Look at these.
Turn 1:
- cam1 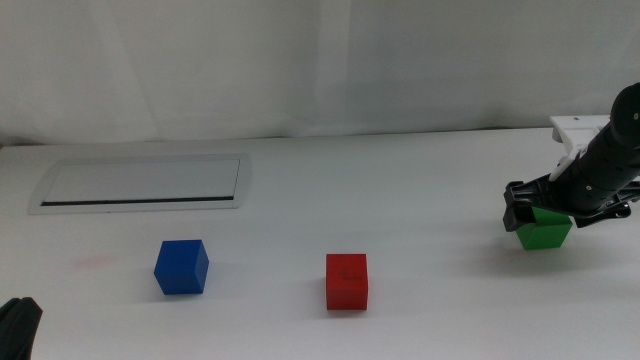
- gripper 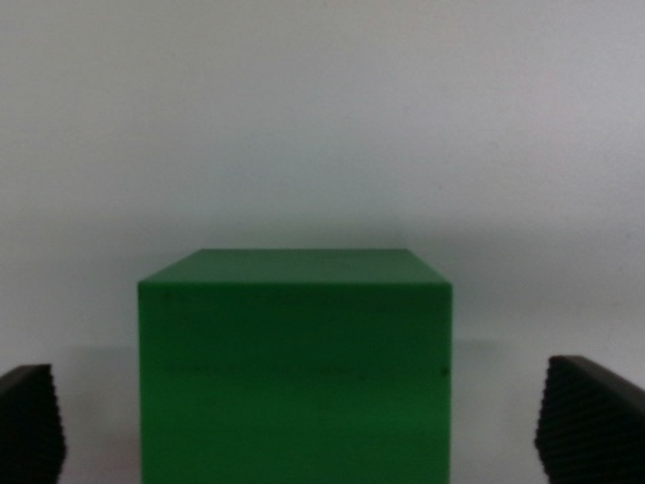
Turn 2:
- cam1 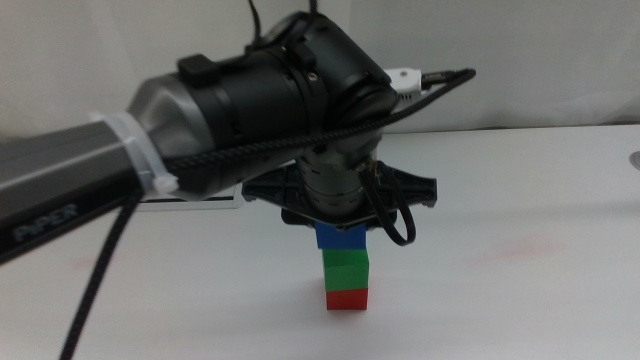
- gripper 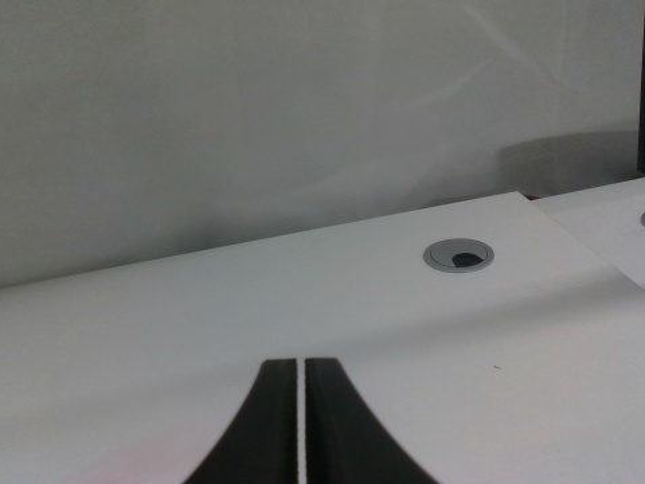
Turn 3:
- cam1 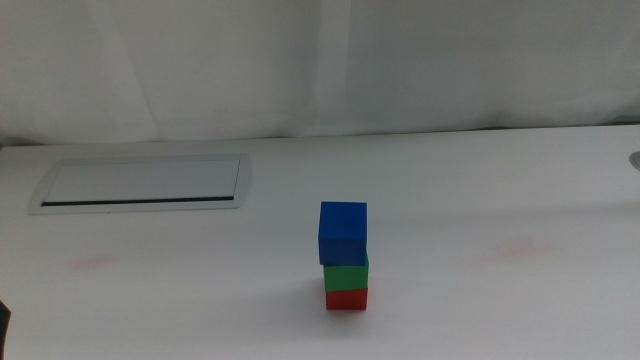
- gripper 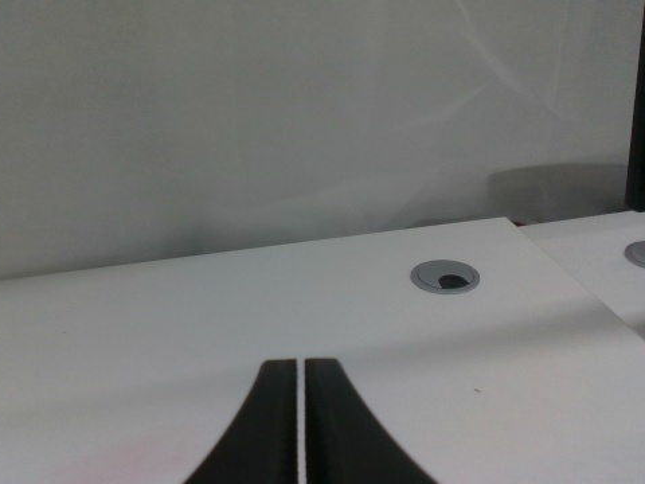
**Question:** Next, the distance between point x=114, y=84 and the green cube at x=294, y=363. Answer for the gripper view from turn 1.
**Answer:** My estimate is 0.089 m.

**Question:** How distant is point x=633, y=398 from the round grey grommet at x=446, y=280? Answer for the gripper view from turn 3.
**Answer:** It comes to 0.171 m.

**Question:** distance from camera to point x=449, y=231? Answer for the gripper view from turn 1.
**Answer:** Close to 0.151 m.

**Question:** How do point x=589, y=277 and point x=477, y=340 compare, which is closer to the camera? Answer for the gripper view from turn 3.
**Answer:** That would be point x=477, y=340.

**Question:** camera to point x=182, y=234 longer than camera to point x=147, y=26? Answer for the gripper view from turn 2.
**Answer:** yes

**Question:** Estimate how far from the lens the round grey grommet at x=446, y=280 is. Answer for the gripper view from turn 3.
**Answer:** Somewhere near 0.530 m.

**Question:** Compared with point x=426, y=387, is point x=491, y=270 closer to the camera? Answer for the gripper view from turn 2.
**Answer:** no

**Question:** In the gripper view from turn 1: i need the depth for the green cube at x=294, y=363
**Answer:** Somewhere near 0.099 m.

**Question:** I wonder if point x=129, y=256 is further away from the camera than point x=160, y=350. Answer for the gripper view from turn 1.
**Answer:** yes

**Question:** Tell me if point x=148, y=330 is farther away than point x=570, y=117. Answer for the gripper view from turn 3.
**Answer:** no

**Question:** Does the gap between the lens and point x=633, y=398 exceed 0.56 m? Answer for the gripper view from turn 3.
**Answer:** no

